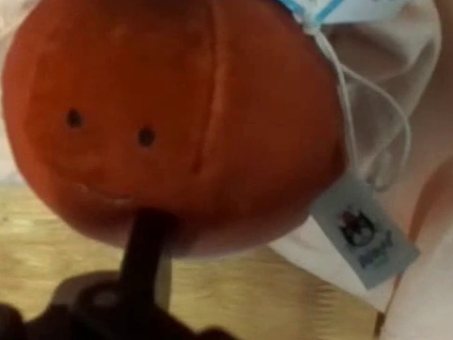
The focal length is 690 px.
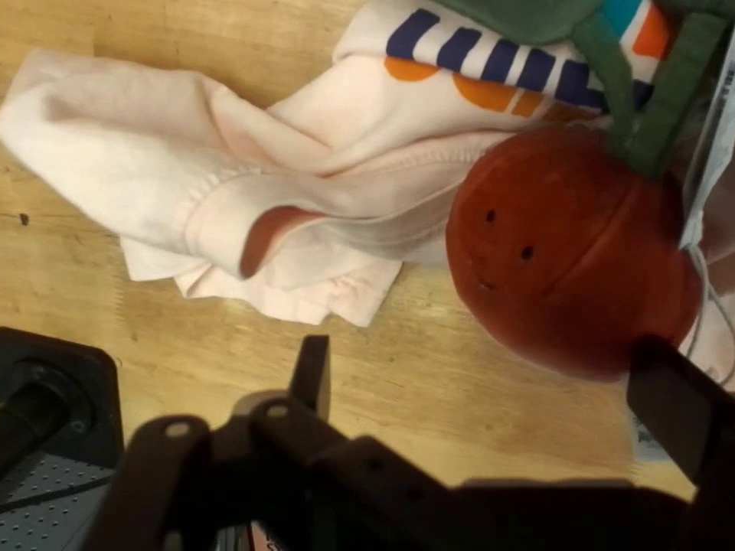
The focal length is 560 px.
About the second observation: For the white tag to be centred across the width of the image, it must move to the left.
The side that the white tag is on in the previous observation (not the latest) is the right.
